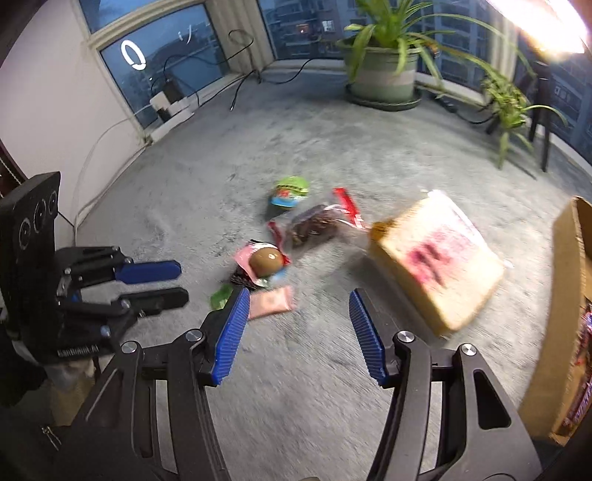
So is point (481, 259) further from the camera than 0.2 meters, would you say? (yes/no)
no
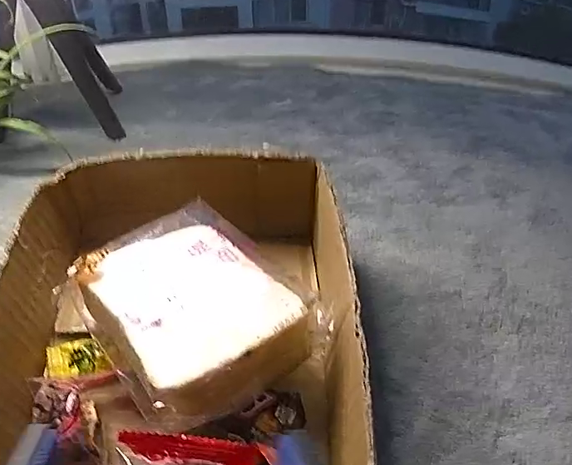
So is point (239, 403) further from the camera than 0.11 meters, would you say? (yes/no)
yes
